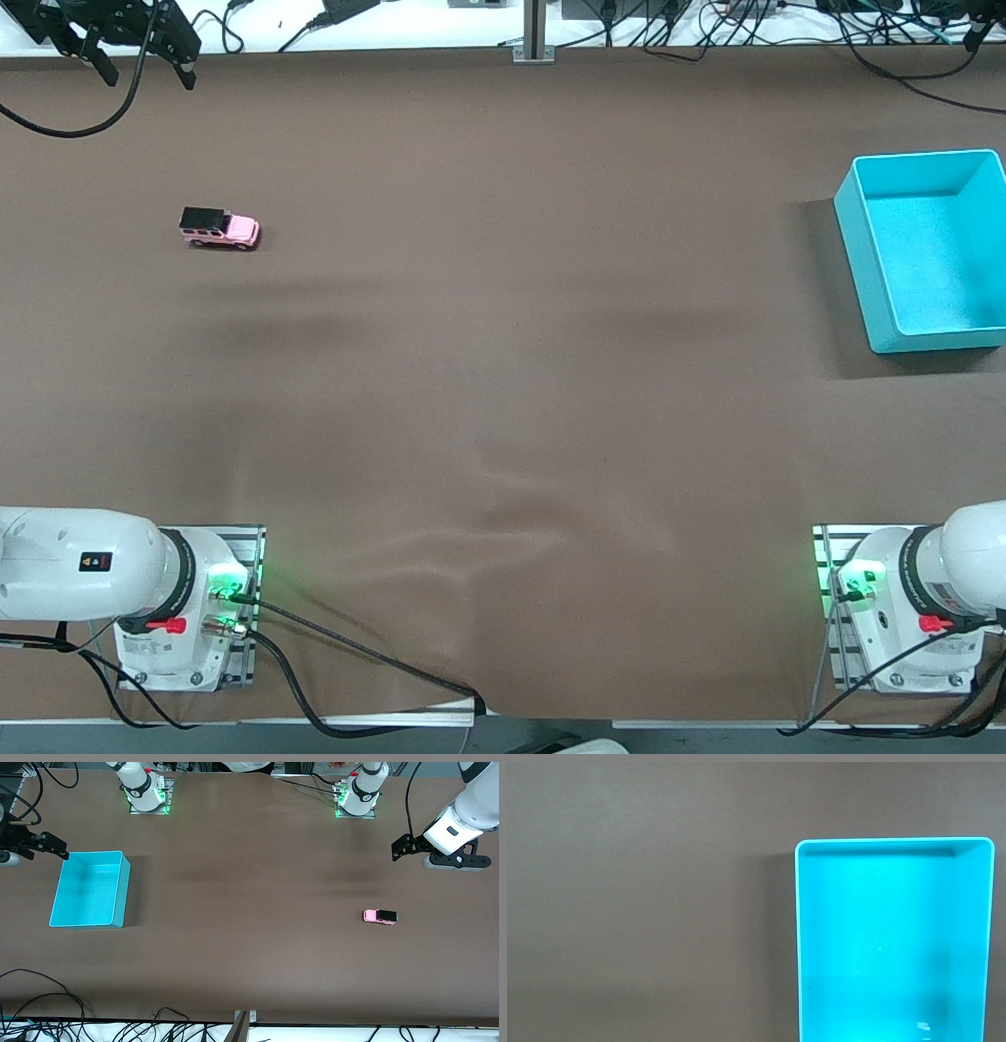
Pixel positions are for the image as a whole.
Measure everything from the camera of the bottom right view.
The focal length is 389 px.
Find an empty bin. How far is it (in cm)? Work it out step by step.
Position in the image: (886, 943)
Edge pixels: (798, 963), (988, 960)
Size in pixels = √((988 − 798)² + (963 − 960)²) = 190 px
True size ≈ 25.3 cm
Depth = focal length × true size ÷ size in pixels = 389 × 25.3 ÷ 190 = 51.8 cm
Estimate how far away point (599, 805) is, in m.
0.53
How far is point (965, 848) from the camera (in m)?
0.50
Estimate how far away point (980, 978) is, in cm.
48.1
